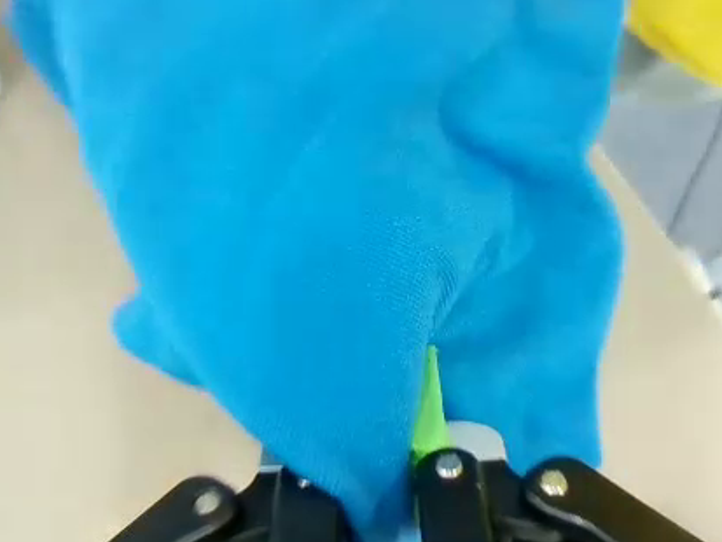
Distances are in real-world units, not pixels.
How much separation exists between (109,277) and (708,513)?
1.416ft

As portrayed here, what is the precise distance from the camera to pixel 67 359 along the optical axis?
0.368 m

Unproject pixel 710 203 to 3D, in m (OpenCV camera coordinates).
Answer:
(0.746, -0.138, 1.220)

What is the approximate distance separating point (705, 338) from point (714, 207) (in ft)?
3.395

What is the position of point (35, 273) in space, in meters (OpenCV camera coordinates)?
(-0.198, 0.004, 0.355)

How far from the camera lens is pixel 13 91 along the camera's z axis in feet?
1.077

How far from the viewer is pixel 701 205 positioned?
48.10 inches

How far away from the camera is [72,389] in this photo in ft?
1.224

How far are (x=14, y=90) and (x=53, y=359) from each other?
0.542 ft

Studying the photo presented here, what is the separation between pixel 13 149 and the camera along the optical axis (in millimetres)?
337

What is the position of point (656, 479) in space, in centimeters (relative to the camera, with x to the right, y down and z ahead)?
(19.5, 14.3, 38.2)

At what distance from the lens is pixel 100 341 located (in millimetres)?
365

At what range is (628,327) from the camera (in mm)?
355

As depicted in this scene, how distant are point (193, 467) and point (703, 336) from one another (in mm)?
331

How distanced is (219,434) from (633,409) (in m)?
0.257

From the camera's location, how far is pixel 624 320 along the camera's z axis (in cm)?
35.4

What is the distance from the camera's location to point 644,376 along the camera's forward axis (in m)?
0.364

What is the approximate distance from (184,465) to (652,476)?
0.305 metres
